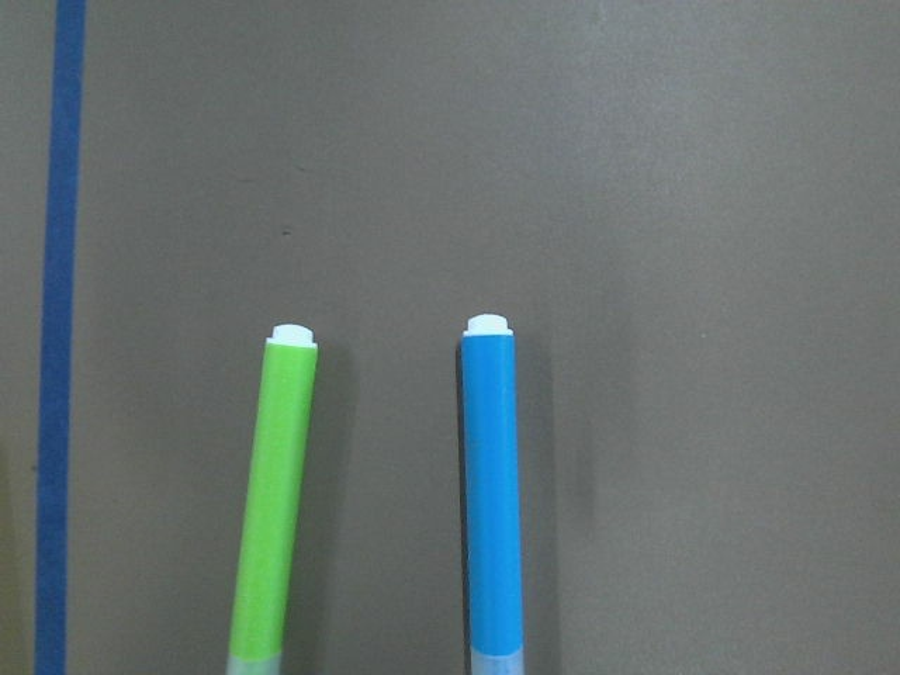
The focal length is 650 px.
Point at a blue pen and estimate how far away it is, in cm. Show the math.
Position in the image: (488, 343)
Endpoints: (465, 496), (517, 494)
Size in the image = √((517 - 465)² + (496 - 494)²) = 52 px
Real size ≈ 1.5 cm
Depth = focal length · real size / size in the image = 650 · 1.5 / 52 = 18.8 cm
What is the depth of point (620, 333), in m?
0.205
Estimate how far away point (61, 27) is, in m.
0.218
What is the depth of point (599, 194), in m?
0.208
